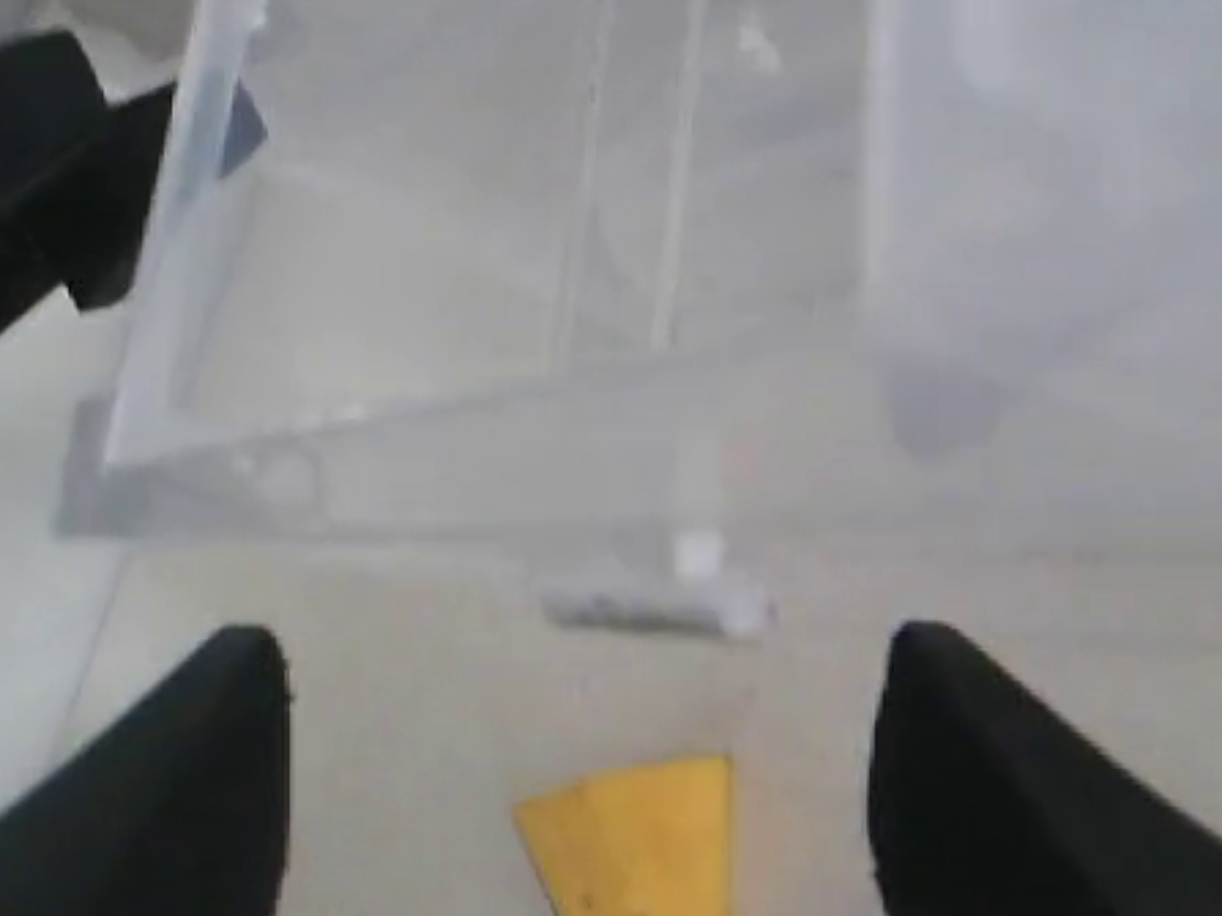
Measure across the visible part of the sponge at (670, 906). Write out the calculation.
True size ≈ 4.4 cm
Edge pixels: (553, 906), (734, 906)
Apparent size = 734 - 553 = 181 px
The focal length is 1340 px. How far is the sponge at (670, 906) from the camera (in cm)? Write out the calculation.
Distance = focal length * true size / apparent size = 1340 * 4.4 / 181 = 32.6 cm
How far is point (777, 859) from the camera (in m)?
0.322
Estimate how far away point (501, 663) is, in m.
0.464
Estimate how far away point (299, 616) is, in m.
0.636
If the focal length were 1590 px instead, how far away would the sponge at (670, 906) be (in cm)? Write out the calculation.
Distance = focal length * true size / apparent size = 1590 * 4.4 / 181 = 38.7 cm
